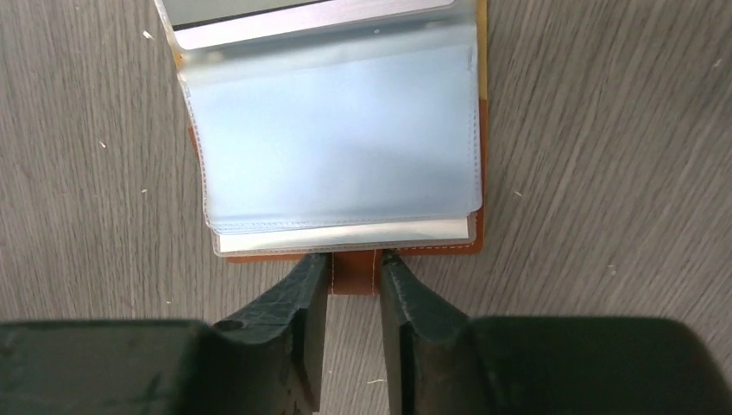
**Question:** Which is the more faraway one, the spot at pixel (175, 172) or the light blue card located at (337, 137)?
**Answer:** spot at pixel (175, 172)

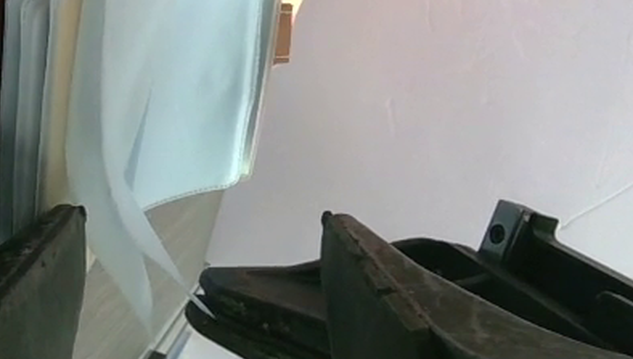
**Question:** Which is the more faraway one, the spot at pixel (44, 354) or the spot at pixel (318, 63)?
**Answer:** spot at pixel (318, 63)

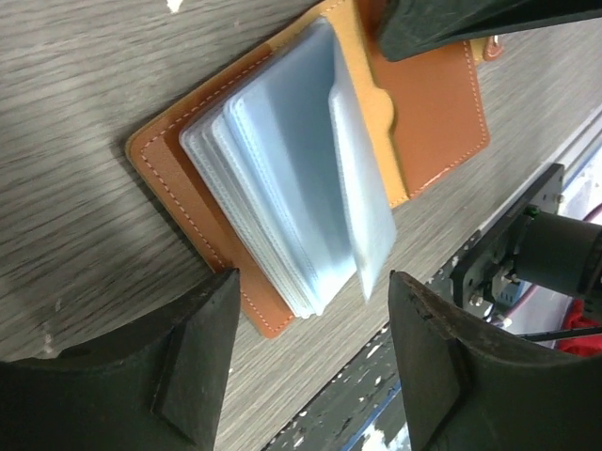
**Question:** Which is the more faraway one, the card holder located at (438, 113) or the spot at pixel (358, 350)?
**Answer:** spot at pixel (358, 350)

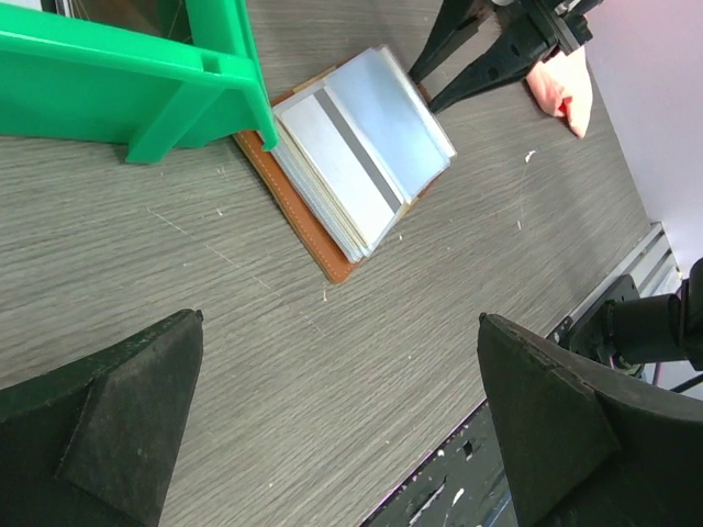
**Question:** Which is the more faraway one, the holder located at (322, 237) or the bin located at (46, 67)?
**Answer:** holder

